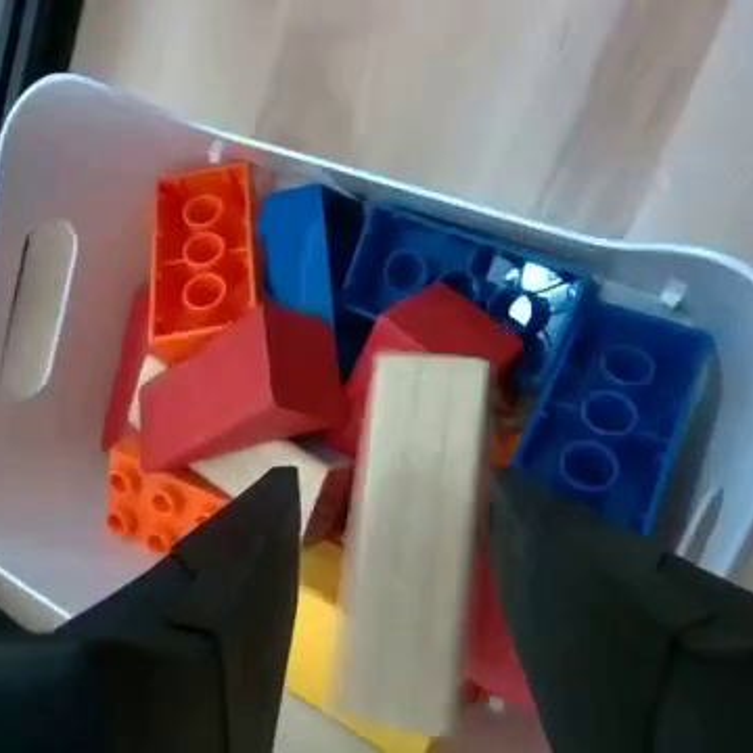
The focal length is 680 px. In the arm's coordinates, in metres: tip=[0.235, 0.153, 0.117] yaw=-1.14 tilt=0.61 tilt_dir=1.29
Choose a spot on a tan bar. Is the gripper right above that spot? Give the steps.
Tan bar: pixel (406, 532)
Where the gripper would land: (449, 482)
Offset right in the picture ≈ -0.007 m
Offset up in the picture ≈ -0.010 m
Picture right, in the arm's axes = (cos(yaw), sin(yaw)) = (cos(-1.14), sin(-1.14)) = (0.418, -0.909)
Picture up, in the arm's axes = (-sin(yaw), cos(yaw)) = (0.909, 0.418)
Move = offset right × picture right + offset up × picture up = -0.007 × (0.418, -0.909) + (-0.010) × (0.909, 0.418) = (-0.012, 0.002) m
New position = tip + move = (0.235, 0.153) + (-0.012, 0.002) = (0.223, 0.155) m
Length of the move = √((-0.012)² + 0.002²) = 0.012 m
Lined up (within 0.02 m)? 0.012 < 0.02, so yes
